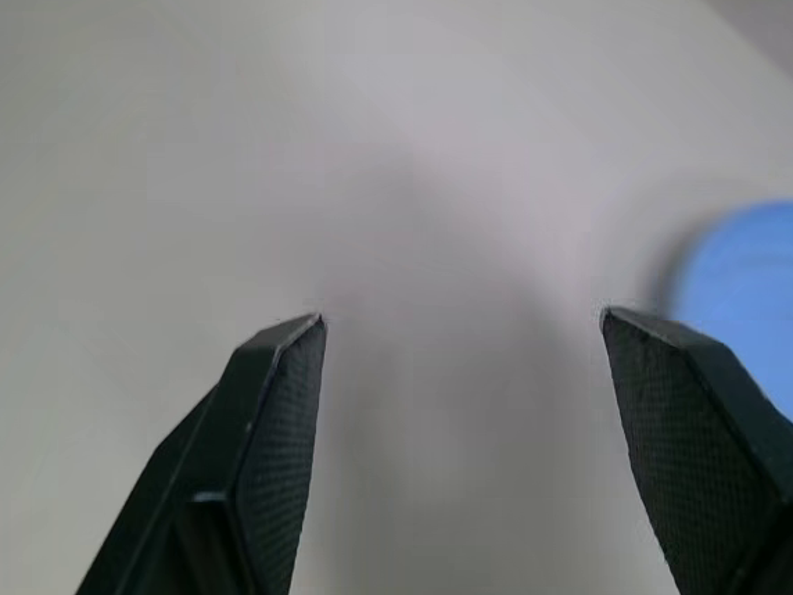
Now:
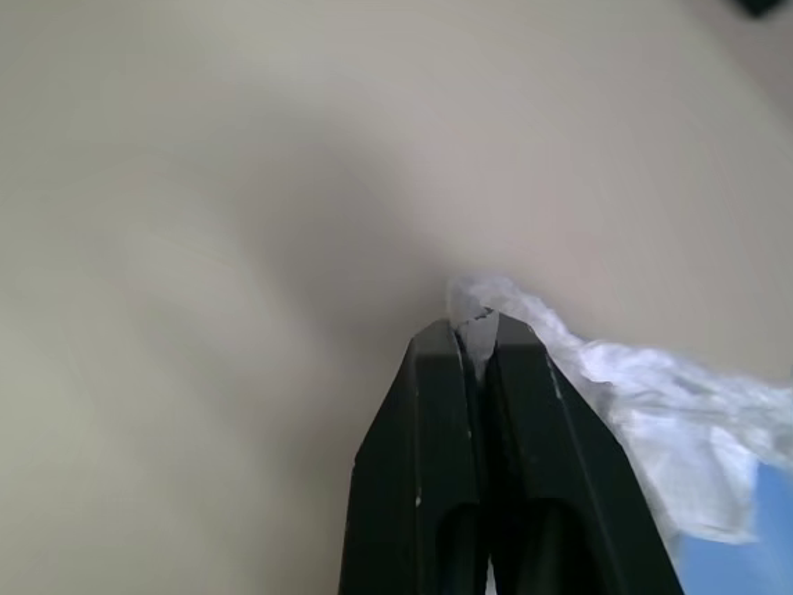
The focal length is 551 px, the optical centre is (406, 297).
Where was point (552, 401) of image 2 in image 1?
on the gripper
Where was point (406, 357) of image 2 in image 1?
on the gripper
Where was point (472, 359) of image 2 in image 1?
on the gripper
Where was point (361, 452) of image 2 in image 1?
on the gripper
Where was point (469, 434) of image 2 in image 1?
on the gripper
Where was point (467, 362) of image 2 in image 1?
on the gripper
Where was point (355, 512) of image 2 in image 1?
on the gripper
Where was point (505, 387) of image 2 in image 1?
on the gripper
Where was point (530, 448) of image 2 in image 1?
on the gripper
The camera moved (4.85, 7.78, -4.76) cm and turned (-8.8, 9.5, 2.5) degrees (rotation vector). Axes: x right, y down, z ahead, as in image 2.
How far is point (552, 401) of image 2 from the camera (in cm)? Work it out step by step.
Same point in image 1: it moves with the camera, so can't triangulate
Depth by eye ≈ 6.8 cm
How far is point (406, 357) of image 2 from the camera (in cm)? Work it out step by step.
Same point in image 1: it moves with the camera, so can't triangulate
Depth by eye ≈ 8.0 cm
